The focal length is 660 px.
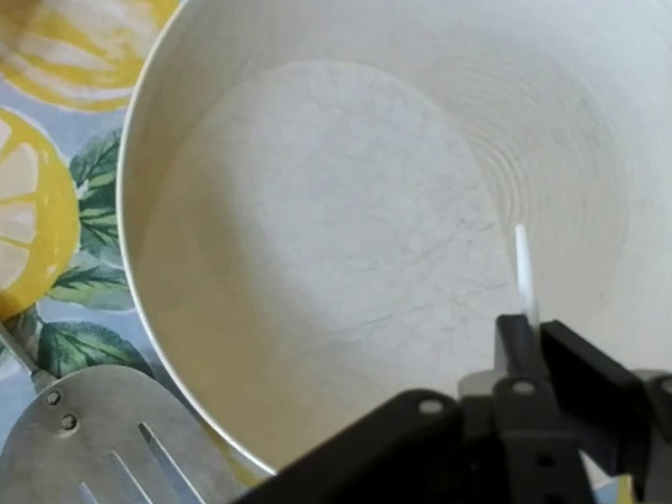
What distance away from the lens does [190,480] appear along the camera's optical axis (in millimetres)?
226

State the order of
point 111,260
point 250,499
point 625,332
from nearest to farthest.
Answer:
point 250,499
point 625,332
point 111,260

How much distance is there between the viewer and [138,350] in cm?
25.5

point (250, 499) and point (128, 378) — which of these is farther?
point (128, 378)

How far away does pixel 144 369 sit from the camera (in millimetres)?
254

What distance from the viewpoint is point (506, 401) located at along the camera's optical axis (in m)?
0.121

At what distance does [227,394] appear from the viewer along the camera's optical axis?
22.5 centimetres

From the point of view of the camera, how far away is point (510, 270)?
0.240 meters

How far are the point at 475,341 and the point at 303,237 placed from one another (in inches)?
2.89

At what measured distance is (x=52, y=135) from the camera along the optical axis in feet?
0.874

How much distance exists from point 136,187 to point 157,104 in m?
0.029

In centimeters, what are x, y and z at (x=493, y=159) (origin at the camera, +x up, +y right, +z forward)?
(3.5, 5.9, 24.6)

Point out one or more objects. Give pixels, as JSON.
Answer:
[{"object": "slim white knife", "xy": [525, 275]}]

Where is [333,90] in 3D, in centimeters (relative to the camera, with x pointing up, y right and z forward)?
(6.0, 0.0, 25.2)

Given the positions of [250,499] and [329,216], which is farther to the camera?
[329,216]

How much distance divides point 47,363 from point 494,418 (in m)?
0.193

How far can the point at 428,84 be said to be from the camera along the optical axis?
25.1 cm

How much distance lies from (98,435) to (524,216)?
170 mm
